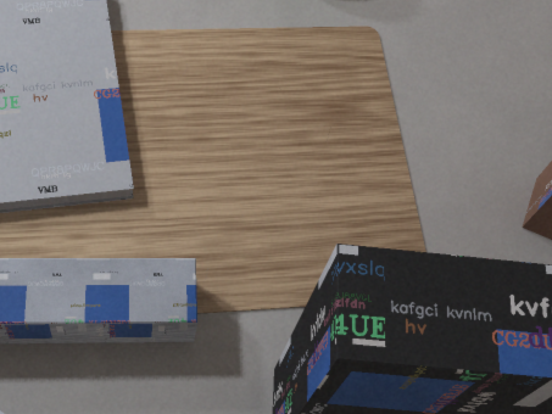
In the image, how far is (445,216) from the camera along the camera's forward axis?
0.66 m

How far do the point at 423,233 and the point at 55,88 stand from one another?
0.960 ft

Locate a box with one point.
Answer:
(458,358)

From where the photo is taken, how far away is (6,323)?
535mm

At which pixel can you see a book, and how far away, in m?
[26,98], 0.638 m

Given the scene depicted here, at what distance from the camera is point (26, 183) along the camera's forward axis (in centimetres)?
60.7

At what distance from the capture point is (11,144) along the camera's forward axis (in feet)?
2.03

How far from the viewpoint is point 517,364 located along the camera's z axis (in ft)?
1.30

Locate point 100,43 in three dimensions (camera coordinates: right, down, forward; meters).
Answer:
(-0.134, -0.125, 0.669)

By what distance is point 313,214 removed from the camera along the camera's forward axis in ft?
2.12

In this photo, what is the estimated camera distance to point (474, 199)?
2.214 feet

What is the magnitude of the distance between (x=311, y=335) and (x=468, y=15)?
1.334 ft

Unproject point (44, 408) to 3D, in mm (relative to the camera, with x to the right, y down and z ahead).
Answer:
(-148, 129, 556)

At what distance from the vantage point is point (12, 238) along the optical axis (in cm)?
60.4
